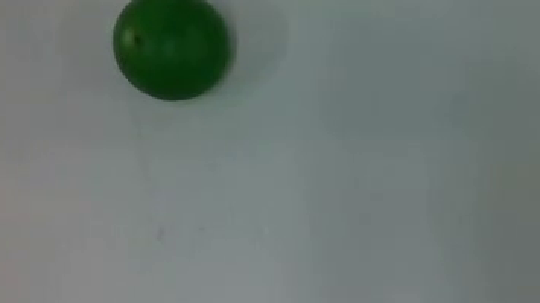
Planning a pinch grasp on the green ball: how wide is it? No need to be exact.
4 cm.
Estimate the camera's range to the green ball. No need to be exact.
35 cm.
